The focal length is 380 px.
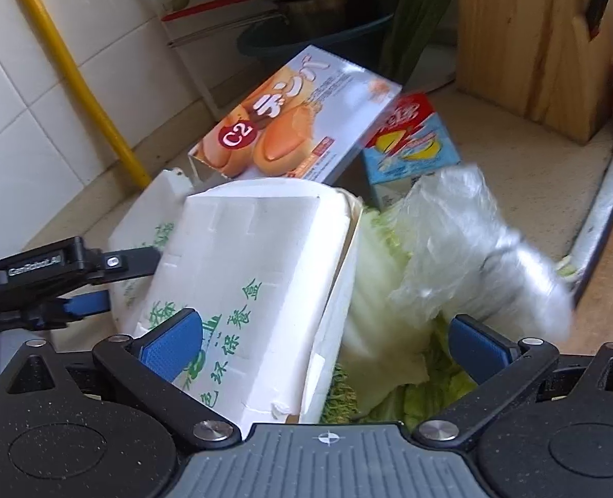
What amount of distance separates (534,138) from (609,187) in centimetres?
8.4

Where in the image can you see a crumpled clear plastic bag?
(473,241)

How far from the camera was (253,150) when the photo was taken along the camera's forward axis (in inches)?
9.13

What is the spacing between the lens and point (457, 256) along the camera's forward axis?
13.0cm

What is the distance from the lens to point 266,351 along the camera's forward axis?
119 millimetres

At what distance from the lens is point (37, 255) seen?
158 millimetres

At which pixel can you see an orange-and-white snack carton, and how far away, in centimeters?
(299, 118), 24.1 centimeters

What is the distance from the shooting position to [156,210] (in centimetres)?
26.4

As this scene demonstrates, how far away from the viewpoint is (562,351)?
0.149m

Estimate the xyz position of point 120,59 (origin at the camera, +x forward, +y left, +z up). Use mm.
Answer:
(361, 213, 210)

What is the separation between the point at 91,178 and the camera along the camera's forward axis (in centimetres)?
40.4

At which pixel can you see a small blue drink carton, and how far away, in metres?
(412, 149), 0.248 metres

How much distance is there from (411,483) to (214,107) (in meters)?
0.465

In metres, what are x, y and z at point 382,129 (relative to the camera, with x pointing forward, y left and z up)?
(0.276, -0.057, 0.090)

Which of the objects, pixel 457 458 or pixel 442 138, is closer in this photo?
pixel 457 458

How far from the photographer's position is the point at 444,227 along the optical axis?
13.1 cm

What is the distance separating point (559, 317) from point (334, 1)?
1.157 feet

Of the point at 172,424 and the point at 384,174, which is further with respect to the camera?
the point at 384,174

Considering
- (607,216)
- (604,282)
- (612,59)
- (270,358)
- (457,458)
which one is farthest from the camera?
(612,59)

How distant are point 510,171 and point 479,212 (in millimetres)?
168
